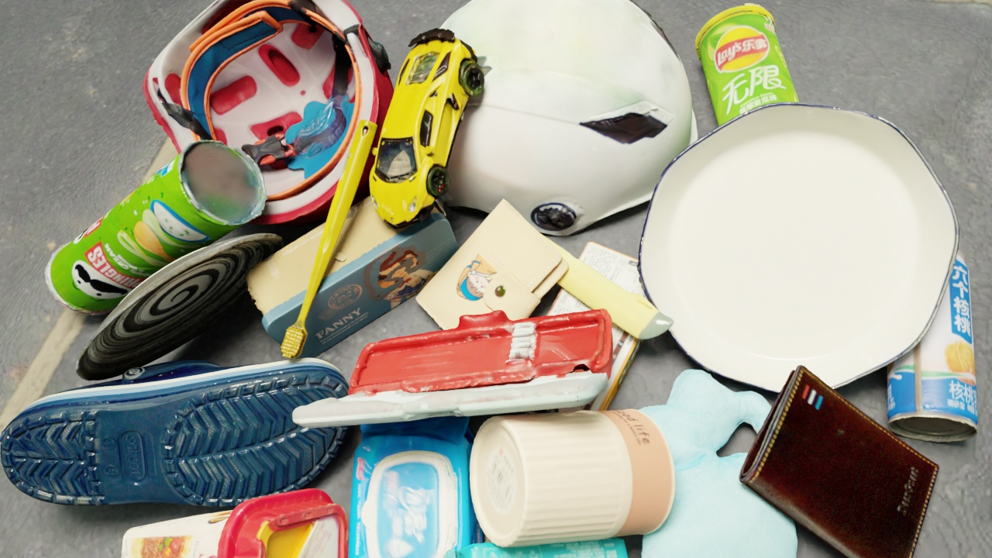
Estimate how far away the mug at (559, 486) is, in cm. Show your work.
Opposite edges: (470, 485), (674, 468)
Physical size ≈ 13.6 cm
Apparent size = sqrt((674 - 470)^2 + (485 - 468)^2) = 205 px
Focal length ≈ 710 px
Depth = focal length * physical size / apparent size = 710 * 13.6 / 205 = 47.1 cm
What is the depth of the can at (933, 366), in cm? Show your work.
Opposite edges: (958, 253), (968, 439)
Physical size ≈ 13.3 cm
Apparent size = sqrt((968 - 958)^2 + (439 - 253)^2) = 186 px
Depth = focal length * physical size / apparent size = 710 * 13.3 / 186 = 50.8 cm
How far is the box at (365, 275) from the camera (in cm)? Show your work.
Opposite edges: (263, 325), (444, 213)
Physical size ≈ 17.8 cm
Apparent size = sqrt((444 - 263)^2 + (325 - 213)^2) = 213 px
Depth = focal length * physical size / apparent size = 710 * 17.8 / 213 = 59.3 cm
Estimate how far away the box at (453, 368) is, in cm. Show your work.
Opposite edges: (295, 408), (606, 386)
Physical size ≈ 21.8 cm
Apparent size = sqrt((606 - 295)^2 + (408 - 386)^2) = 312 px
Depth = focal length * physical size / apparent size = 710 * 21.8 / 312 = 49.6 cm
